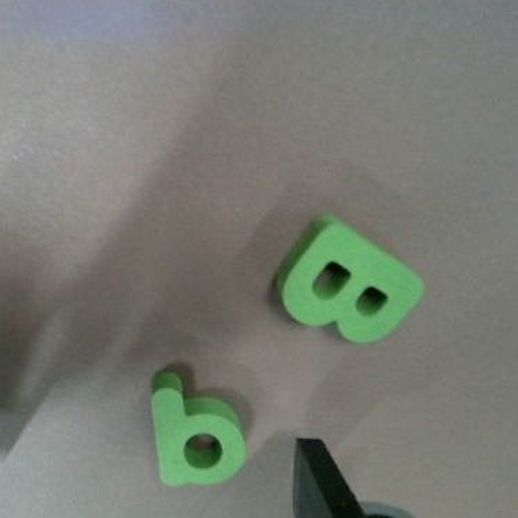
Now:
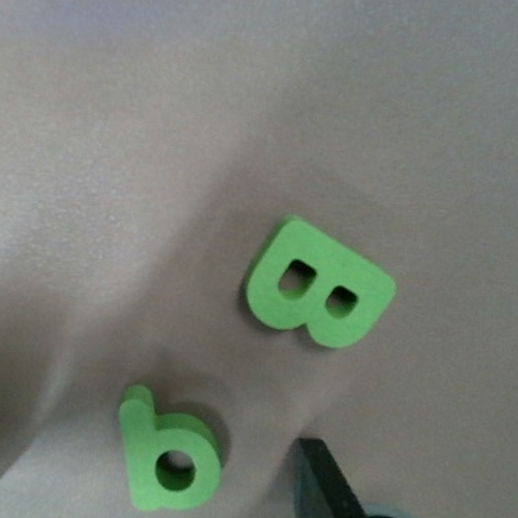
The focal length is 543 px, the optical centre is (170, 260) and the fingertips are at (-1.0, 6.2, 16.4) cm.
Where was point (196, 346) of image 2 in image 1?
[225, 336]
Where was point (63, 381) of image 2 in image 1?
[79, 361]
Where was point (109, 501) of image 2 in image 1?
[133, 471]
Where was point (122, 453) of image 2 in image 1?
[151, 434]
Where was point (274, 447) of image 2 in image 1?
[297, 430]
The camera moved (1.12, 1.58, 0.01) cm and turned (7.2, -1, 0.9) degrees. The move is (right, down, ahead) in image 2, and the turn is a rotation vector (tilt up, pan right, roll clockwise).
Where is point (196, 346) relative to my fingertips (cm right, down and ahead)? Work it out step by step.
Same point in image 1: (225, 336)
Lens distortion: small
Without the rotation = (225, 336) rotated by (-7.2, 1, -0.9) degrees = (238, 406)
Disparity in y = 406 − 346 = 60 px
Pixels from centre = 406 − 260 = 146 px
Depth = (focal length × move down − pixels from centre × move ahead) ÷ disparity = (543 × 1.58 − 146 × 0.01) ÷ 60 = (857.94 − 1.46) ÷ 60 = 856.48 ÷ 60 = 14.3 cm
Right of the camera = (x − centre x) × depth ÷ focal length = (196 − 170) × 14.3 ÷ 543 = 0.7 cm
Down from the camera = (y − centre y) × depth ÷ focal length = (346 − 260) × 14.3 ÷ 543 = 2.3 cm
From the fingertips = (right, down, depth) − fingertips = (0.7, 2.3, 14.3) − (-1.0, 6.2, 16.4) = (1.7, -3.9, -2.1) cm
Would closing now pinch that exact spot? no
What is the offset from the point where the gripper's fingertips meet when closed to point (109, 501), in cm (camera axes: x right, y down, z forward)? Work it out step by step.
Same point in image 1: (133, 471)
Lens distortion: small
Without the rotation = (133, 471) rotated by (-7.2, 1, -0.9) degrees = (145, 554)
Disparity in y = 554 − 501 = 53 px
Pixels from centre = 554 − 260 = 294 px
Depth = (focal length × move down − pixels from centre × move ahead) ÷ disparity = (543 × 1.58 − 294 × 0.01) ÷ 53 = (857.94 − 2.94) ÷ 53 = 855 ÷ 53 = 16.1 cm
Right of the camera = (x − centre x) × depth ÷ focal length = (109 − 170) × 16.1 ÷ 543 = -1.8 cm
Down from the camera = (y − centre y) × depth ÷ focal length = (501 − 260) × 16.1 ÷ 543 = 7.1 cm
From the fingertips = (right, down, depth) − fingertips = (-1.8, 7.1, 16.1) − (-1.0, 6.2, 16.4) = (-0.8, 0.9, -0.3) cm
Would closing now pinch that exact spot? yes
